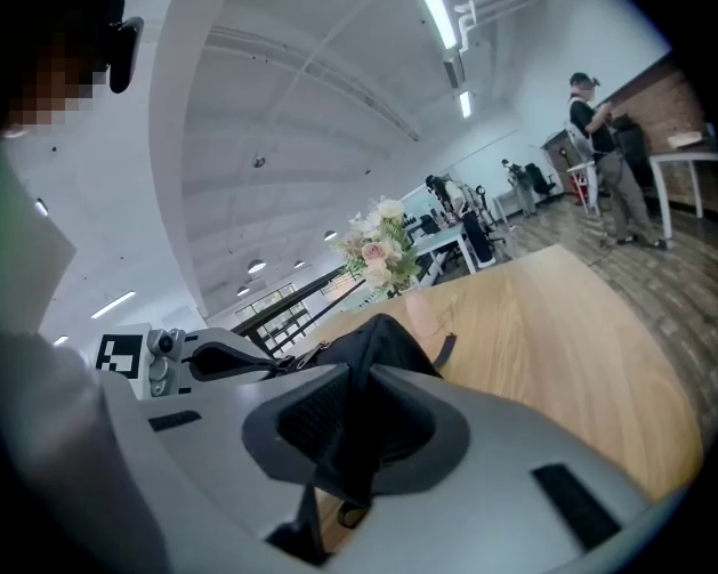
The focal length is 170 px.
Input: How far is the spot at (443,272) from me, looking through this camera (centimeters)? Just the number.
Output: 299.2
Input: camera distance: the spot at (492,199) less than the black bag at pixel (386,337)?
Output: no
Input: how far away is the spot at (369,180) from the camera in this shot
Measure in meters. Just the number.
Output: 5.334
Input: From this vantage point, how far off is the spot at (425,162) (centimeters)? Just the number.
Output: 432.9
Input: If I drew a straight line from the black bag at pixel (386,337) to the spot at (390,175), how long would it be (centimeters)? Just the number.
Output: 626.7
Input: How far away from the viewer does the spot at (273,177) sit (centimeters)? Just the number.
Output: 321.8
